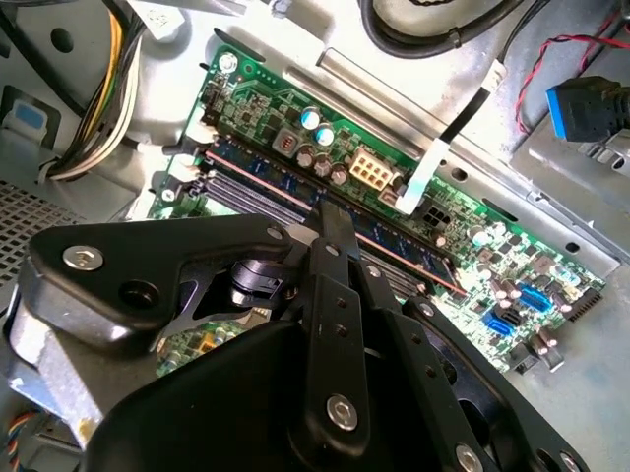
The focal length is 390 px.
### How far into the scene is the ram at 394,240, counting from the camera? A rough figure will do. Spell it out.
Nineteen centimetres.

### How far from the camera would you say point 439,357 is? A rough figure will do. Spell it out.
Eleven centimetres.

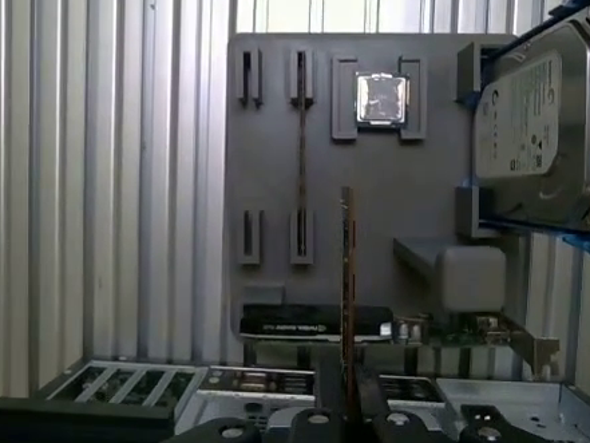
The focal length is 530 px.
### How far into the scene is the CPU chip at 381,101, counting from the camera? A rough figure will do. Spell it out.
Thirty-five centimetres.

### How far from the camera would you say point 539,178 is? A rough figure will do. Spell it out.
Twenty-six centimetres.

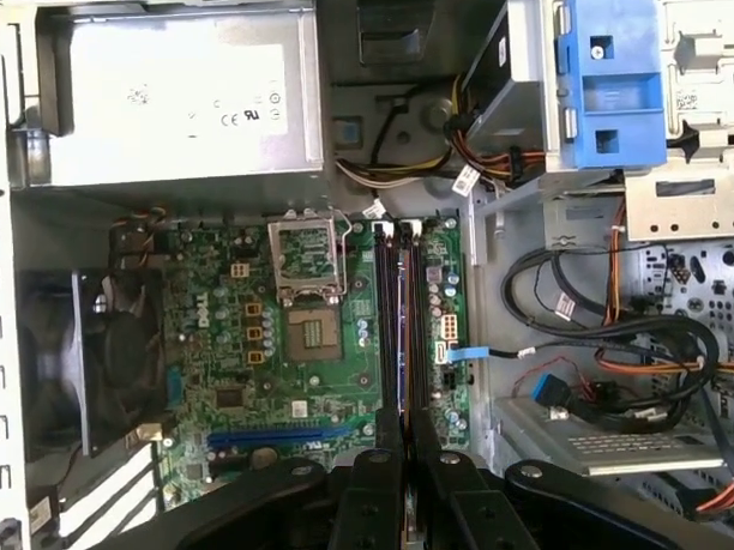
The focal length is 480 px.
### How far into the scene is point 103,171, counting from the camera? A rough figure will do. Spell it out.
Twenty-two centimetres.

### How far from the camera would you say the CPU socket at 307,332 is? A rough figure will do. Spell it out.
Thirty-seven centimetres.

